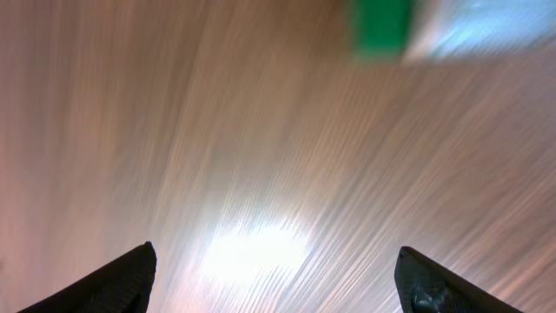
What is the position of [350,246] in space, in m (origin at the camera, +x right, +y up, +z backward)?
(0.056, -0.068, -0.209)

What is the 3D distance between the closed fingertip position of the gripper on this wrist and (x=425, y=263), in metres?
0.045

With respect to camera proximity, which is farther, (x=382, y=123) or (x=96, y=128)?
(x=96, y=128)

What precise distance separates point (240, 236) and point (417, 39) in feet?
0.637

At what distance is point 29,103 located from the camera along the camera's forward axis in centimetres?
28.8

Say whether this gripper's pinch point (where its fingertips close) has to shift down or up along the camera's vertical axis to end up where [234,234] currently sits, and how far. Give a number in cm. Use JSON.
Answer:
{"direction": "down", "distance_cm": 3.3}

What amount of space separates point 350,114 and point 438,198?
0.254 feet

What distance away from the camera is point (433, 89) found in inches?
6.40

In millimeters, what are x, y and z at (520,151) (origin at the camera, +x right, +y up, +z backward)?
(138, 2, -156)

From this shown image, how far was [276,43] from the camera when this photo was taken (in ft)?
0.612

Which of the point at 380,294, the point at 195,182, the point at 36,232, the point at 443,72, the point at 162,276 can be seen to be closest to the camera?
the point at 443,72

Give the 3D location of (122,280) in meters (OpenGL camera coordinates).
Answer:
(-0.041, -0.033, -0.075)

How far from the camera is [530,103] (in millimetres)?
149

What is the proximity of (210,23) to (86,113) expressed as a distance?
0.158 meters

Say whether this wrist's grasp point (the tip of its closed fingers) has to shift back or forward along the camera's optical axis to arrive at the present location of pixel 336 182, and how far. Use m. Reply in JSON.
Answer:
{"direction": "forward", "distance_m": 0.104}

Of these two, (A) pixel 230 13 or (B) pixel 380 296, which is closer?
(A) pixel 230 13

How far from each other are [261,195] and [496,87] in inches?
6.47

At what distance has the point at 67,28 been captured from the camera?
0.243 metres

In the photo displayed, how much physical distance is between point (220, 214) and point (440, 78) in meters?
0.190

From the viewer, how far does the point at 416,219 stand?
0.187m

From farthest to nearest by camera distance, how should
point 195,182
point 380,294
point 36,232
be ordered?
point 36,232, point 195,182, point 380,294

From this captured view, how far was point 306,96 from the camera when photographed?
189 millimetres

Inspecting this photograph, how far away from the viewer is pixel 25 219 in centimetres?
35.3

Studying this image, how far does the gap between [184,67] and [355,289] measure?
0.709ft

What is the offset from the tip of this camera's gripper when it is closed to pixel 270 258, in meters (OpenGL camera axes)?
(-0.004, -0.052, -0.143)

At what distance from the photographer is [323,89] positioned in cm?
18.4

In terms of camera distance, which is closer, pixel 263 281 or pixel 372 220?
pixel 372 220
